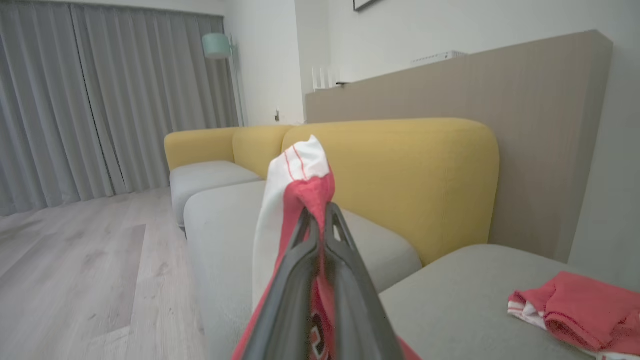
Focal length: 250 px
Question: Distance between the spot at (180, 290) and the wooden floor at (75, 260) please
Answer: 0.86 m

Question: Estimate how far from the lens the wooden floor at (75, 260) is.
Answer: 1.36 m

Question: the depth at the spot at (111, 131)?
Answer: 2.62 m

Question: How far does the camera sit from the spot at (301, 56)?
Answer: 1.70 m

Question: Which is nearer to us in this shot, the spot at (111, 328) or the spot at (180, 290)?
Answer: the spot at (111, 328)

